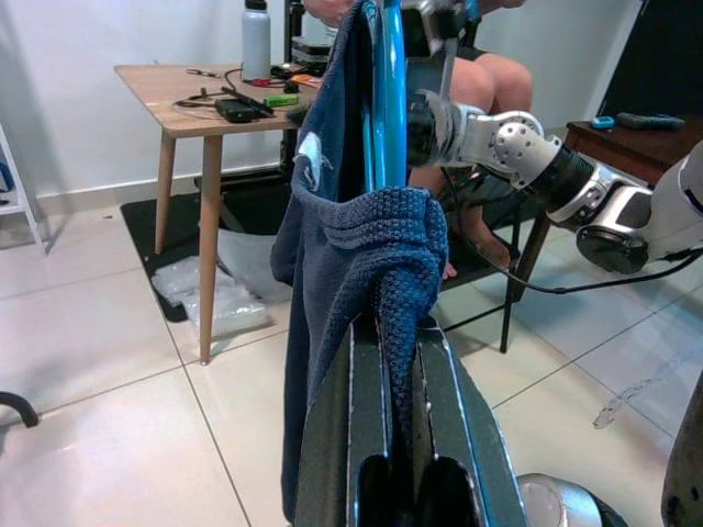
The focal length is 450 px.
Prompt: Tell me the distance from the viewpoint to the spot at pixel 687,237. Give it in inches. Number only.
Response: 15.7

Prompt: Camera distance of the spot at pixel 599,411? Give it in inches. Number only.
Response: 53.1

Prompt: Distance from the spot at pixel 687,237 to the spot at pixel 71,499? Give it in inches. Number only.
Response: 49.5

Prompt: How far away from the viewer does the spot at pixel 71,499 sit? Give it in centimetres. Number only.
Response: 101.1

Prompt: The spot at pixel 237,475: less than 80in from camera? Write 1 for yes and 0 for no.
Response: 1

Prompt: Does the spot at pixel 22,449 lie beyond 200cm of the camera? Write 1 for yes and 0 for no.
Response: 0

